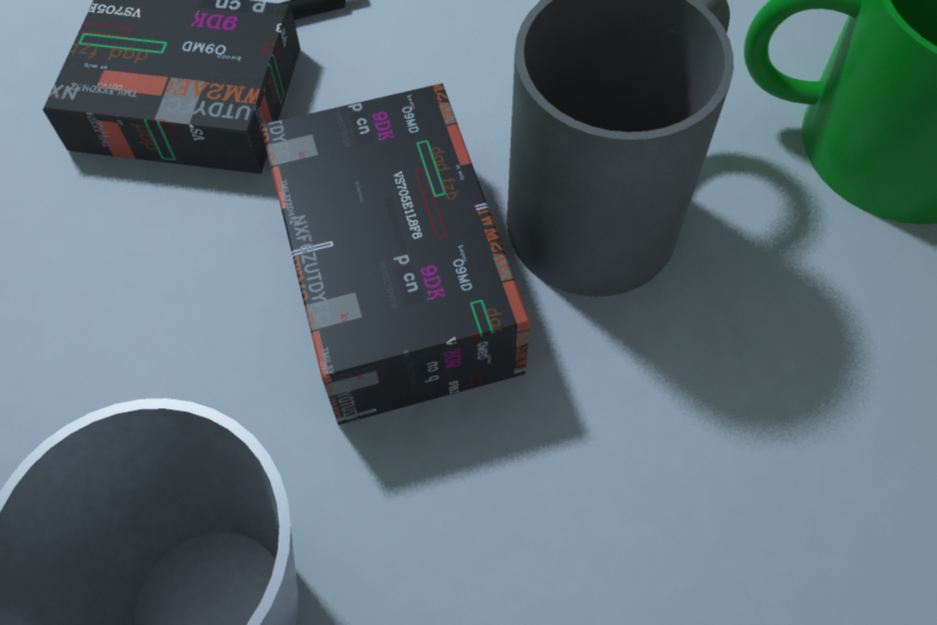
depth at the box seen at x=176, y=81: 40.9 centimetres
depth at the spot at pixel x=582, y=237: 35.5 centimetres
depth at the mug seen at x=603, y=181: 32.3 centimetres
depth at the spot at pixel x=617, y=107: 39.2 centimetres
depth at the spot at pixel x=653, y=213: 34.4 centimetres
